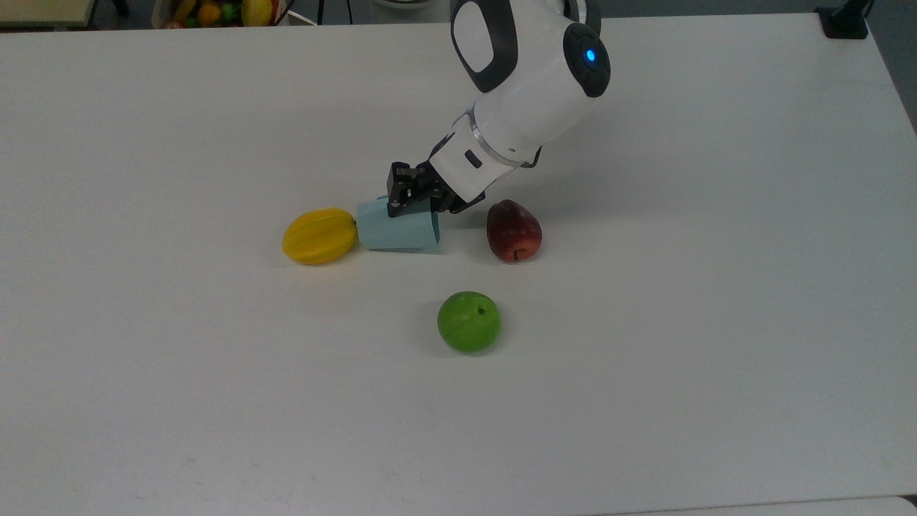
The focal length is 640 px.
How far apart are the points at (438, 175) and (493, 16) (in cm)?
19.7
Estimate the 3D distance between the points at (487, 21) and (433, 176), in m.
0.205
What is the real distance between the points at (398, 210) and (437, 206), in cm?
5.1
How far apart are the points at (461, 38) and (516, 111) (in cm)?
10.0
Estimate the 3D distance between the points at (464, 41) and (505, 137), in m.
0.106
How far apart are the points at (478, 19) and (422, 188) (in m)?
0.229
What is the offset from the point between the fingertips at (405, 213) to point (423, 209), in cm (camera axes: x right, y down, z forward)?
2.6, -0.5, 0.0
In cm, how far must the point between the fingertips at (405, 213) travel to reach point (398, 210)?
3.7
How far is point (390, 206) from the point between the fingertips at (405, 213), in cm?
3.9
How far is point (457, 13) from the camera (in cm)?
65.7
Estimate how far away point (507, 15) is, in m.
0.624
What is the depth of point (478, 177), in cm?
67.7
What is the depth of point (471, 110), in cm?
68.9
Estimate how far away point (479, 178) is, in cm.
67.7
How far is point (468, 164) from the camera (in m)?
0.675
